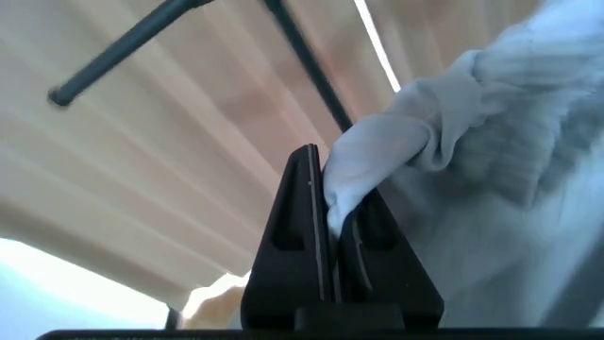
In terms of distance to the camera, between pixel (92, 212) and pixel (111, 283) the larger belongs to pixel (111, 283).
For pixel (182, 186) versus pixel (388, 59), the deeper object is pixel (182, 186).
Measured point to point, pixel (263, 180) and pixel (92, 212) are 60.7 cm apart.
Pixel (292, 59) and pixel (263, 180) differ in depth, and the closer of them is pixel (292, 59).
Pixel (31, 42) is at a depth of 64.2 cm.
